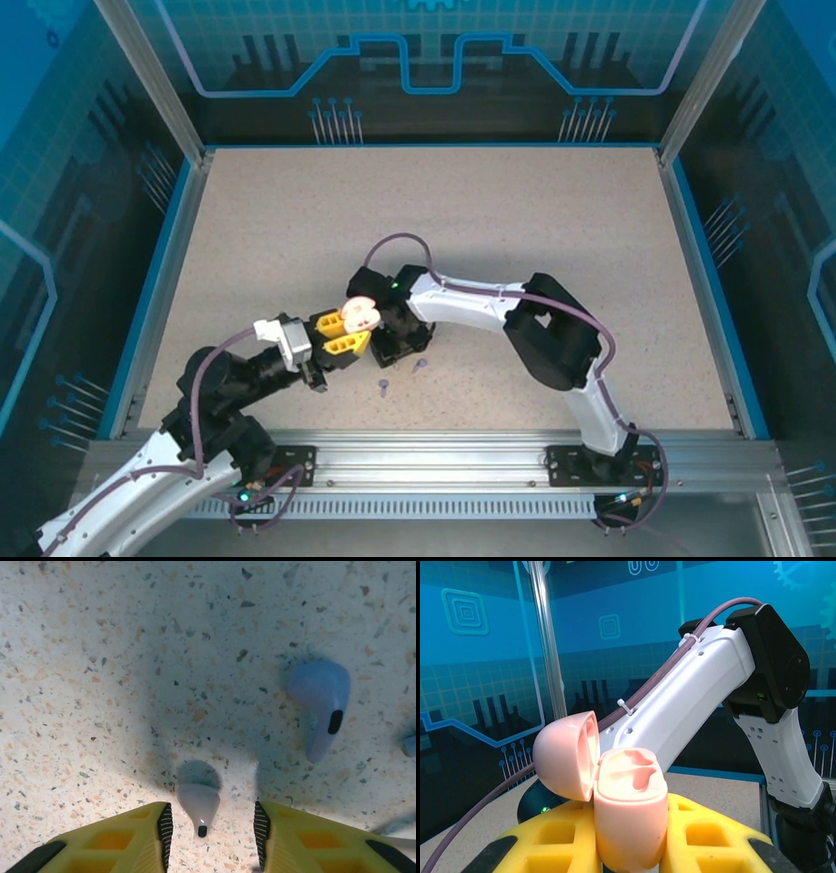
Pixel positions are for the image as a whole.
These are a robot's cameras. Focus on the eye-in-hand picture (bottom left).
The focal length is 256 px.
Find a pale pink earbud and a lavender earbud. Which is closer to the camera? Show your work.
Pale pink earbud: pixel (198, 803), depth ≈ 9.3 cm
Lavender earbud: pixel (320, 701), depth ≈ 6.9 cm
Compare the depths: 6.9 < 9.3
Closer: lavender earbud
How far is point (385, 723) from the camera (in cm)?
7.8
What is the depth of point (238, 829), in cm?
10.6
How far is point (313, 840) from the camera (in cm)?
7.0
